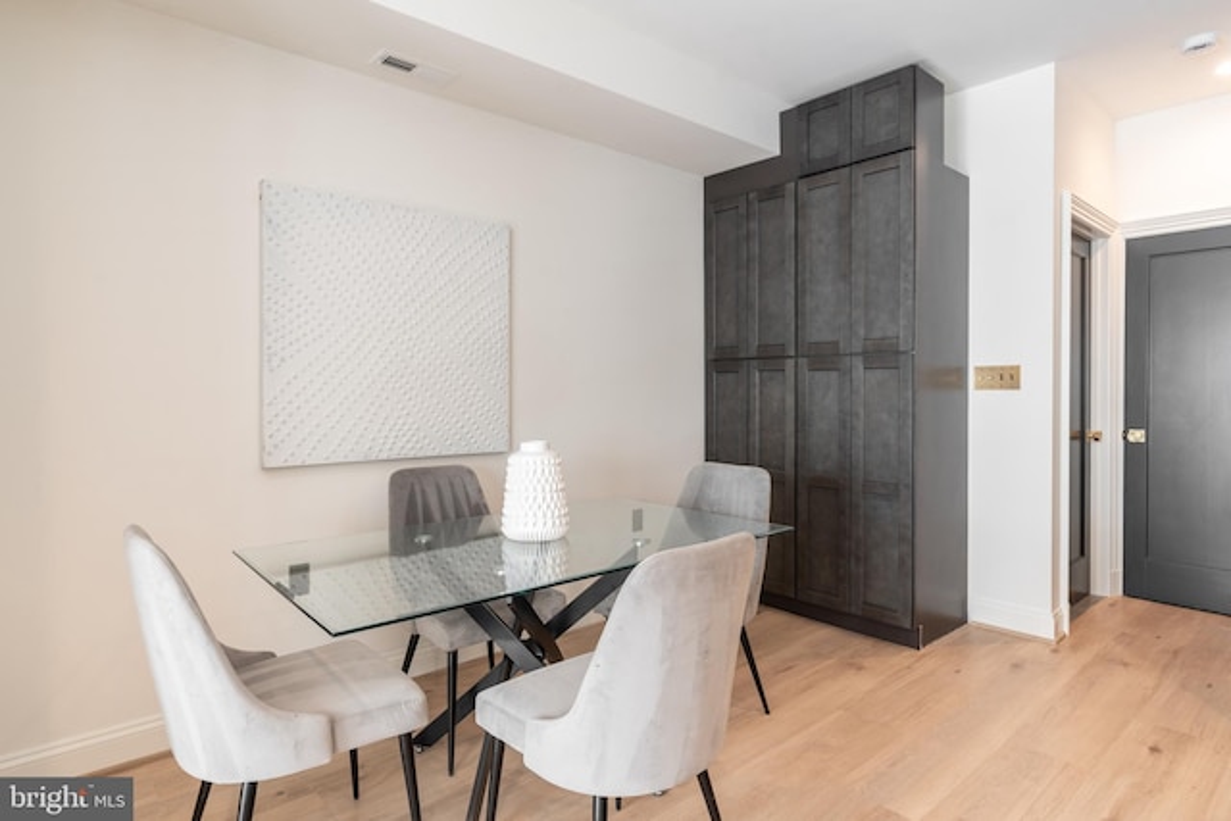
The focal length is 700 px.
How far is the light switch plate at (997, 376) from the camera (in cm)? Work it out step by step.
Edge pixels: (973, 378), (1021, 377)
Physical span ~ 23.7 cm
Span in pixels = sqrt((1021 - 973)**2 + (378 - 377)**2) = 48 px
Distance from the camera = focal length * physical span / span in pixels = 700 * 23.7 / 48 = 345.6 cm
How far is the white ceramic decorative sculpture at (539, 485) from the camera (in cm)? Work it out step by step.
Edge pixels: (535, 440), (534, 543)
Physical span ~ 32.2 cm
Span in pixels = sqrt((535 - 534)**2 + (543 - 440)**2) = 103 px
Distance from the camera = focal length * physical span / span in pixels = 700 * 32.2 / 103 = 218.8 cm
